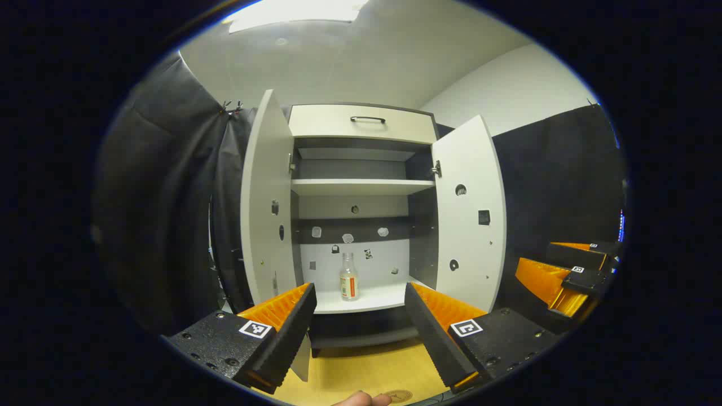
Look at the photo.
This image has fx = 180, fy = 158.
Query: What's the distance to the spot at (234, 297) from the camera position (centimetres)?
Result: Roughly 37.4 centimetres.
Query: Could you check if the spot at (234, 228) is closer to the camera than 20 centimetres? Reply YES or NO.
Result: NO
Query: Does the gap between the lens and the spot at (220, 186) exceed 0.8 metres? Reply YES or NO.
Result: NO
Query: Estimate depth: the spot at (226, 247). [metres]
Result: Close to 0.388 metres.
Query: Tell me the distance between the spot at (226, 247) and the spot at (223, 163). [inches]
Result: Best guess: 10.7 inches.
